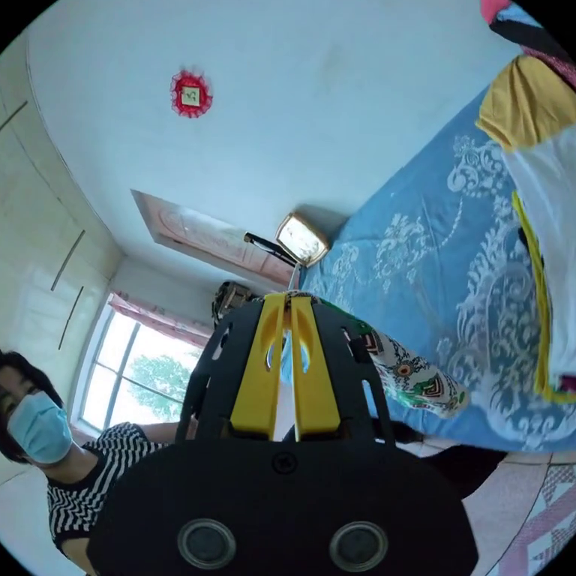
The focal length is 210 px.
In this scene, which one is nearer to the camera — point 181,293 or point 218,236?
point 218,236

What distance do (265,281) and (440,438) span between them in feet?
9.108

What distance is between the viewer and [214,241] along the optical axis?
242.0 cm

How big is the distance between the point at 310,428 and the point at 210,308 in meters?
3.903

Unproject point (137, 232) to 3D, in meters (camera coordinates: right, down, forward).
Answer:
(-2.139, -0.826, 2.503)

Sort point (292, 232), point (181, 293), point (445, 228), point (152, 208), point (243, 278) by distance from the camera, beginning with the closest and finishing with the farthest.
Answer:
point (445, 228) → point (292, 232) → point (152, 208) → point (243, 278) → point (181, 293)

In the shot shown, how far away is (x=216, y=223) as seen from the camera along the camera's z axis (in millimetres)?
2055

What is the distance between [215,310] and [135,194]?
191.6 centimetres

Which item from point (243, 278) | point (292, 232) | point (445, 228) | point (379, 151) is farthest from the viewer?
point (243, 278)

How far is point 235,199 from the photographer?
152.8cm

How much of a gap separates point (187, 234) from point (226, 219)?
956 millimetres

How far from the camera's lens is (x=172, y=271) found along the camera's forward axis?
3.480 m

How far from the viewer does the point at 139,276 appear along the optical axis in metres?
3.408

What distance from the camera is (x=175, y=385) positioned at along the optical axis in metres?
3.351

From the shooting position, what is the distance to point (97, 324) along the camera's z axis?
9.735 ft

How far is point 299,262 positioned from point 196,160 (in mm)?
1155

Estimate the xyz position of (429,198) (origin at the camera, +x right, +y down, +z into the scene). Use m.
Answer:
(0.531, -0.345, 0.651)

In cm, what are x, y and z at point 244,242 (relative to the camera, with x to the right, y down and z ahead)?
(-47.9, -49.9, 224.7)

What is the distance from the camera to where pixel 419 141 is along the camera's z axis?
724 millimetres

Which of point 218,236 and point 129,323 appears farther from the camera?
point 129,323

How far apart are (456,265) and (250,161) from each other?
48.16 inches

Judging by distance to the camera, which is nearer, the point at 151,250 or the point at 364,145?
the point at 364,145

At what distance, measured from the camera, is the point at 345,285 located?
108.2 cm
